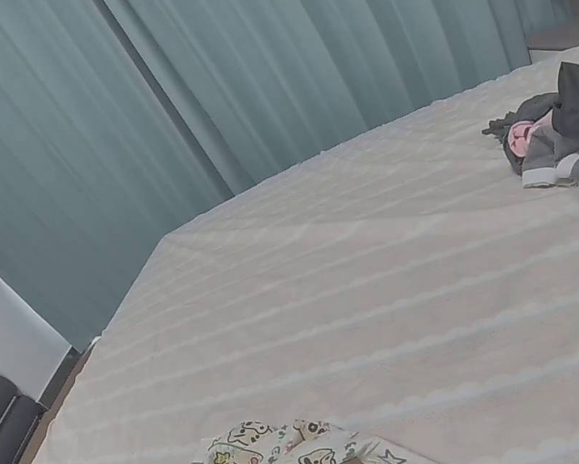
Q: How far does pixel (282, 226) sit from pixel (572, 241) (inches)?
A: Close to 22.9 inches.
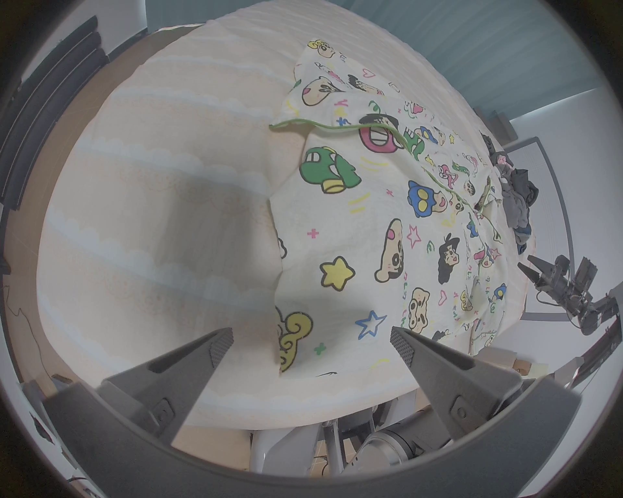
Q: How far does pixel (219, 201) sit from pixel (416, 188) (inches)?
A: Close to 7.5 inches.
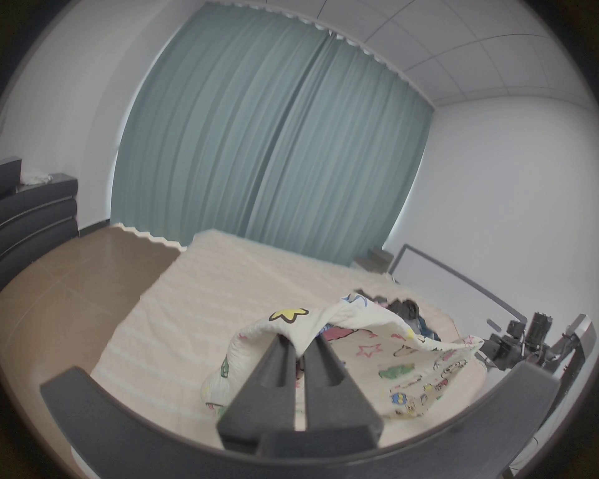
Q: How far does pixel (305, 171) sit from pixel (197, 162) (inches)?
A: Close to 40.1 inches.
